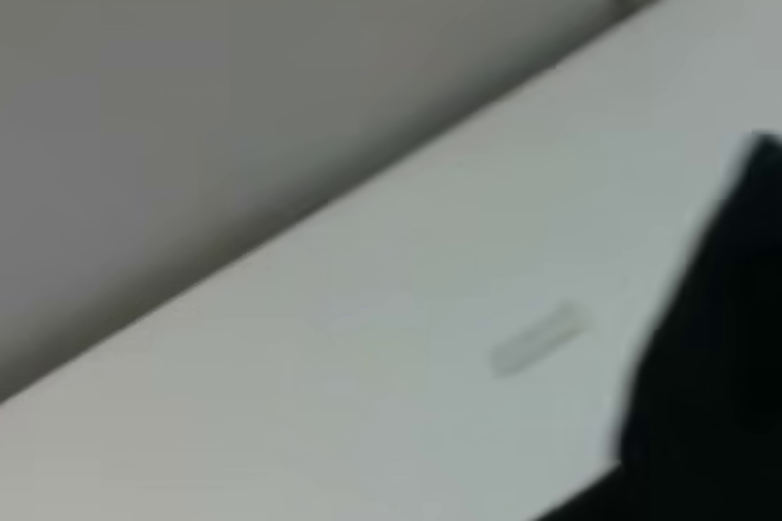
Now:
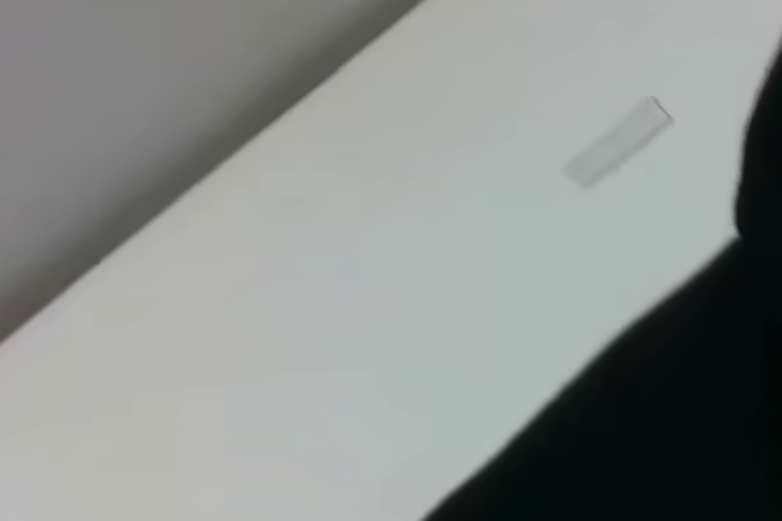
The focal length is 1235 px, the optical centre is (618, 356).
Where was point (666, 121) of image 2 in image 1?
[578, 328]
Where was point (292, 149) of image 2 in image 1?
[233, 301]
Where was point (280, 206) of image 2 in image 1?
[213, 354]
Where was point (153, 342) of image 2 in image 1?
[69, 471]
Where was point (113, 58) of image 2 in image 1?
[76, 197]
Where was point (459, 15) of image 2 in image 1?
[409, 198]
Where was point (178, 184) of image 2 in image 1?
[118, 318]
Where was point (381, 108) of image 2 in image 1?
[324, 274]
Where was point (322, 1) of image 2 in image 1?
[284, 168]
